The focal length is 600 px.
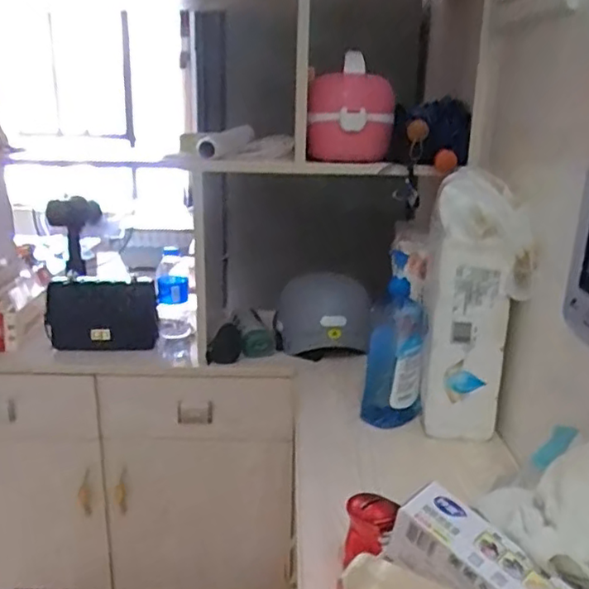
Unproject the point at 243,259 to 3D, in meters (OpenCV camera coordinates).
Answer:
(-0.137, -0.095, 1.627)

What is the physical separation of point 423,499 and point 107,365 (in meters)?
0.840

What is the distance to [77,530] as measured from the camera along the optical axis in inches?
52.37

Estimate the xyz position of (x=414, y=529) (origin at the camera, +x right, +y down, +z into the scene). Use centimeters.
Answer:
(11.2, 22.1, 56.7)

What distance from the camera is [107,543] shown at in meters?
1.330

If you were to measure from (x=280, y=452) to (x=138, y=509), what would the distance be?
34.4cm

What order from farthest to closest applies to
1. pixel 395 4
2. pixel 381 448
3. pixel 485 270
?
pixel 395 4 → pixel 381 448 → pixel 485 270

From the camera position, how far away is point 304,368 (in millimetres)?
1229

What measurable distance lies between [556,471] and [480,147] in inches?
25.23

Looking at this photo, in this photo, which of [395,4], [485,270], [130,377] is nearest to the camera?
[485,270]

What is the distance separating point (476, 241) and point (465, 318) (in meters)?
0.113

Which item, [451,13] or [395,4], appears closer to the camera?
[395,4]

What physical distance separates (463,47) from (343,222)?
0.476 metres

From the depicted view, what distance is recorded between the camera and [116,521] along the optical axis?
1317 mm

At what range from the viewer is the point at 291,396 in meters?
1.226

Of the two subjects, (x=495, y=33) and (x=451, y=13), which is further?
(x=451, y=13)

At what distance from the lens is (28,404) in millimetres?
1230

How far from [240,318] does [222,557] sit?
526 mm

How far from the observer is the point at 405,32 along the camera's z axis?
1.246 m

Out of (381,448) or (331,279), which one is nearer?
(381,448)

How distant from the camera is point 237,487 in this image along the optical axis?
128.2cm

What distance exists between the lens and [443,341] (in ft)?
2.968

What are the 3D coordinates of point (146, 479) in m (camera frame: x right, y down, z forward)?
(-0.316, 0.395, 1.290)
